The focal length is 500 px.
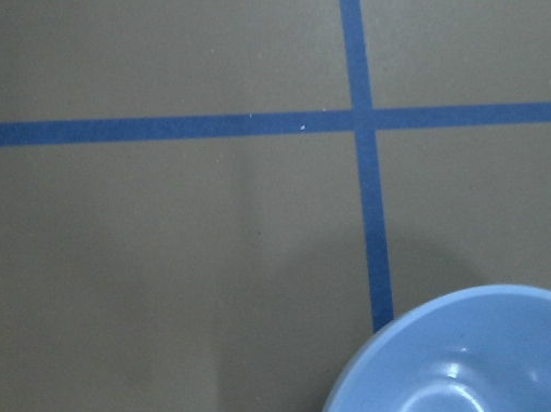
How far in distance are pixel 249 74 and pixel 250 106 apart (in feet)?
0.050

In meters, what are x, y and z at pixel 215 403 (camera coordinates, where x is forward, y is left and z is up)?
(0.209, 0.024, -0.081)

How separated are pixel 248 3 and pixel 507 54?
0.420 ft

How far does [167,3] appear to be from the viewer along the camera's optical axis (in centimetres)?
22.7

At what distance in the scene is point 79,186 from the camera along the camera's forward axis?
21.4 centimetres

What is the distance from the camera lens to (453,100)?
0.773 ft

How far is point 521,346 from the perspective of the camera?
197mm

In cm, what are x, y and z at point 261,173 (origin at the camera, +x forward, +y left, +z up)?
(22.2, 0.6, 1.4)

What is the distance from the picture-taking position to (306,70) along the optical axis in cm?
23.0

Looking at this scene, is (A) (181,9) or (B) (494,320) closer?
(B) (494,320)

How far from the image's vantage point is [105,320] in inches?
8.22

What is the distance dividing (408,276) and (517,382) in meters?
0.061

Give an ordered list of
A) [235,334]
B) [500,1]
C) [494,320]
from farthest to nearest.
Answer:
1. [500,1]
2. [235,334]
3. [494,320]

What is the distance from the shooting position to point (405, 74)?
235mm

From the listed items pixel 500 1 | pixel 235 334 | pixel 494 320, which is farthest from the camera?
pixel 500 1

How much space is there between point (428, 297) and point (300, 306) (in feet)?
0.191

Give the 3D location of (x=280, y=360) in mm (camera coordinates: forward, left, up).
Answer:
(214, -2, -66)

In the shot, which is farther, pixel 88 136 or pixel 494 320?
pixel 88 136

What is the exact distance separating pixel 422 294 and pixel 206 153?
0.115 m

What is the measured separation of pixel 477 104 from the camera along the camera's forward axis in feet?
0.777

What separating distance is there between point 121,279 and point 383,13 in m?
0.170

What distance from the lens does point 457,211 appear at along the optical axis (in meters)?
0.229

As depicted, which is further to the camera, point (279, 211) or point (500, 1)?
point (500, 1)
